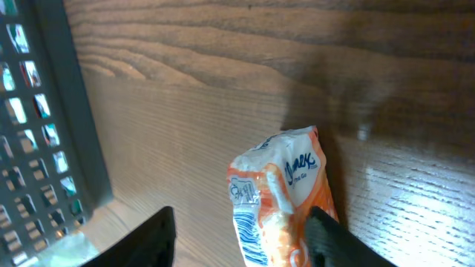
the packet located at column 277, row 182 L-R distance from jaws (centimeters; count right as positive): 1.5
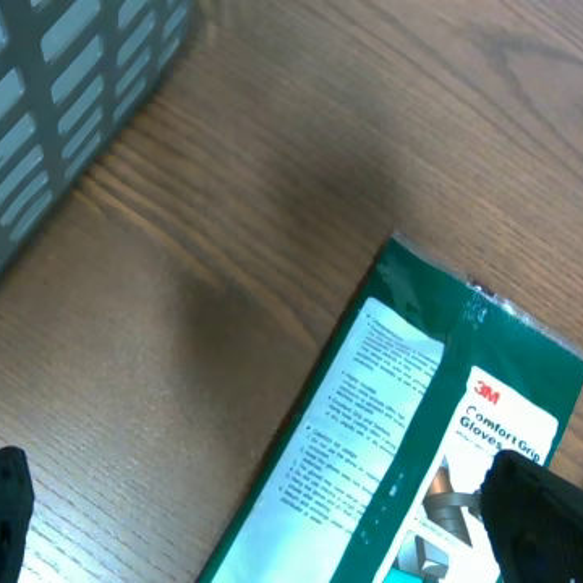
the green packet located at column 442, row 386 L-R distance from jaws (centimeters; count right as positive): 10.1
